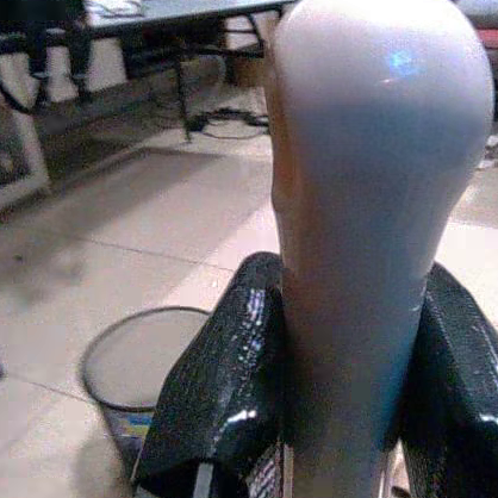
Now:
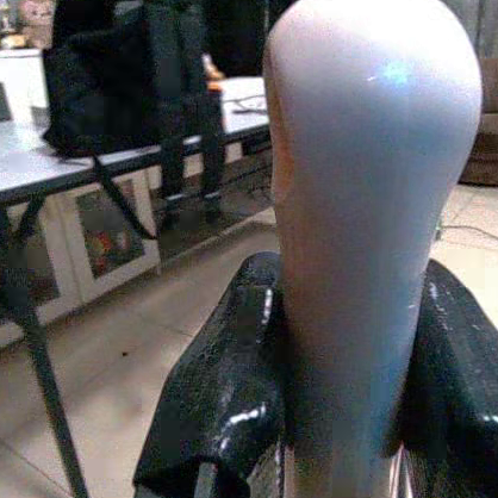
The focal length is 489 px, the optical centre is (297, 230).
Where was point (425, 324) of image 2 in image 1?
on the gripper
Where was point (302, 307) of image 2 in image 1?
on the gripper
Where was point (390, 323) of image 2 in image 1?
on the gripper
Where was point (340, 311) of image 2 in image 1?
on the gripper
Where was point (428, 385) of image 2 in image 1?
on the gripper
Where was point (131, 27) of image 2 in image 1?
out of view
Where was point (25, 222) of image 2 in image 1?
out of view
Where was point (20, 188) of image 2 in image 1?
out of view
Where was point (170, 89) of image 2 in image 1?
out of view
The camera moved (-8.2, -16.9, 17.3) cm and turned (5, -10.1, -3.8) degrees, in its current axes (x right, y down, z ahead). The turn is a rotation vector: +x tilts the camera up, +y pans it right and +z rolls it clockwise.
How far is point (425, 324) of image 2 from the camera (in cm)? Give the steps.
In image 1: it moves with the camera, so can't triangulate
Depth by eye ~ 7.3 cm
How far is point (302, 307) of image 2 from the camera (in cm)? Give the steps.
In image 1: it moves with the camera, so can't triangulate
Depth by eye ~ 6.5 cm
